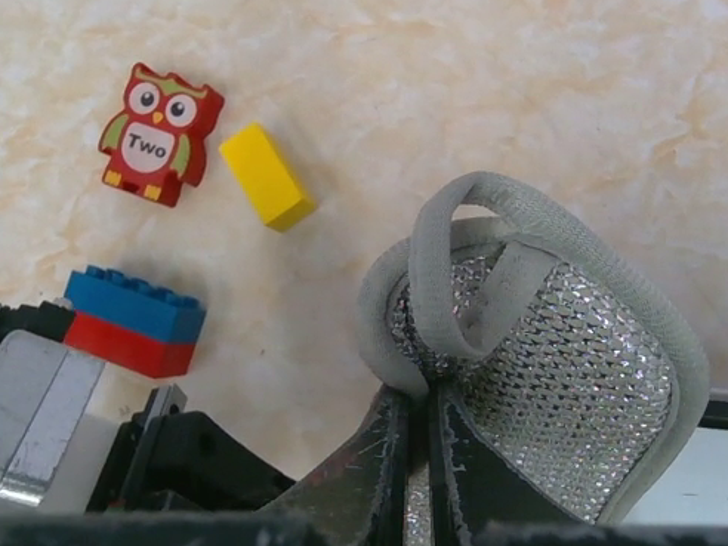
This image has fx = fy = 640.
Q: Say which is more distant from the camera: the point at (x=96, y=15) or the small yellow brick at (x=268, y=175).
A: the point at (x=96, y=15)
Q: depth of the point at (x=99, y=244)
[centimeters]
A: about 38.5 centimeters
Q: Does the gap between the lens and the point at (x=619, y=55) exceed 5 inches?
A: yes
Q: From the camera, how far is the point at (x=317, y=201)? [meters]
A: about 0.356 meters
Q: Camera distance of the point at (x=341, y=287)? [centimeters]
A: about 34.8 centimeters
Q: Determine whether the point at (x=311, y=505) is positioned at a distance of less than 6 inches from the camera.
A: yes
